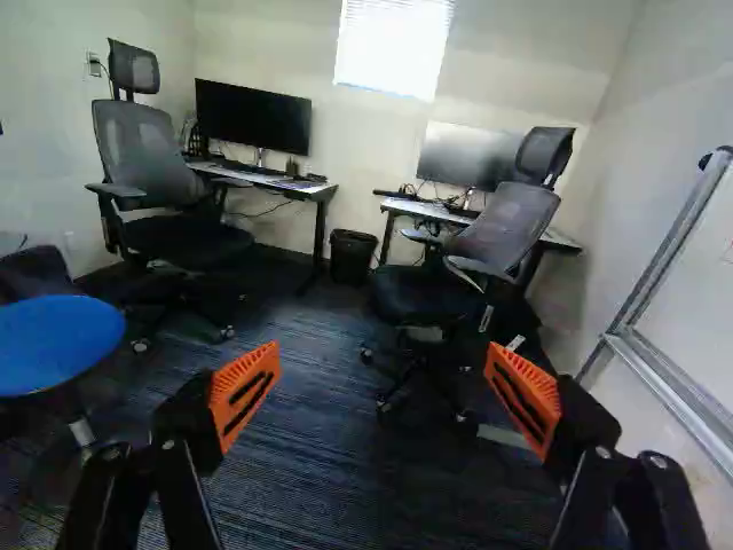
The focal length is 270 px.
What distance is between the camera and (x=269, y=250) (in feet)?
8.244

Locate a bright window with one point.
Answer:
(394, 45)

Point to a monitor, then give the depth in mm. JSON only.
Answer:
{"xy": [252, 116], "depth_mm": 1904}

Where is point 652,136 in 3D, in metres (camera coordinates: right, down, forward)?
(1.346, -0.730, 1.287)

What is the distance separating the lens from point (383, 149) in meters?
2.050

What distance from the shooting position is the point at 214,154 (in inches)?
88.00

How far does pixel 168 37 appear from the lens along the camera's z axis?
1747mm

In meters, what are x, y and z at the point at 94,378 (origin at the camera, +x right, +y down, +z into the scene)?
(-1.181, 0.387, 1.110)

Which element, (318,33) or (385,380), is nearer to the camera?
(385,380)

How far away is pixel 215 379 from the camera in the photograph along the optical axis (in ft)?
0.438

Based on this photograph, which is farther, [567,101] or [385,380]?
[567,101]

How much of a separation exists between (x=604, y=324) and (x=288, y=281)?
203.3 cm

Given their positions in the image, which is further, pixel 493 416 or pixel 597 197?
pixel 597 197

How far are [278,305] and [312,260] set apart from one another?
746 millimetres

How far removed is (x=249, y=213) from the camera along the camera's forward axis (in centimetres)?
241.3

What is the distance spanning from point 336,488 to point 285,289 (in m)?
1.417

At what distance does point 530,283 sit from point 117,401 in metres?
2.527

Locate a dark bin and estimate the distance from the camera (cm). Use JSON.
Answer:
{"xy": [353, 254], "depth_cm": 218.1}

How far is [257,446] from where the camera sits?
102.5 centimetres

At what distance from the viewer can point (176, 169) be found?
54.64 inches
